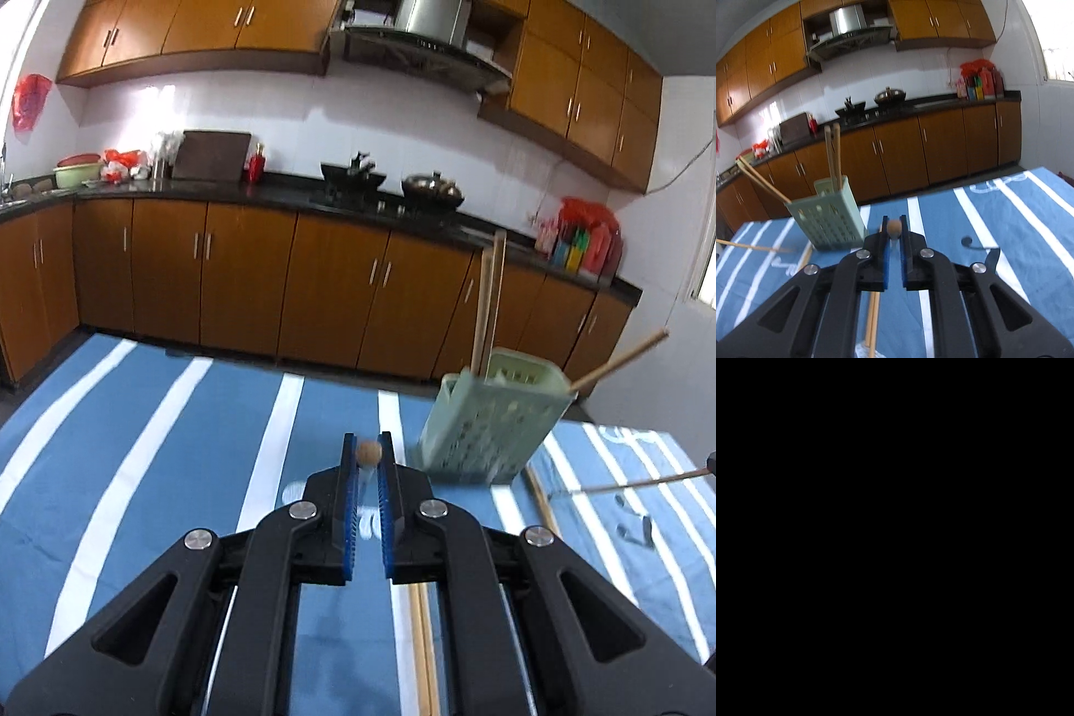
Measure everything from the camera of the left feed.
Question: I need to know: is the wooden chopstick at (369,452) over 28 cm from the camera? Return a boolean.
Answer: false

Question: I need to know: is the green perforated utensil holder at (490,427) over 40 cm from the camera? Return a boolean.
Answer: false

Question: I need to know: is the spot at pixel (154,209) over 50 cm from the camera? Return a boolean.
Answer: true

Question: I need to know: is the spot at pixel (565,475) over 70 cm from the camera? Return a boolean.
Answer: false

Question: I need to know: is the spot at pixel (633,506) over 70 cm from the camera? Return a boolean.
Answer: false

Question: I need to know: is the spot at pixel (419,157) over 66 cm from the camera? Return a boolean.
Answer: true

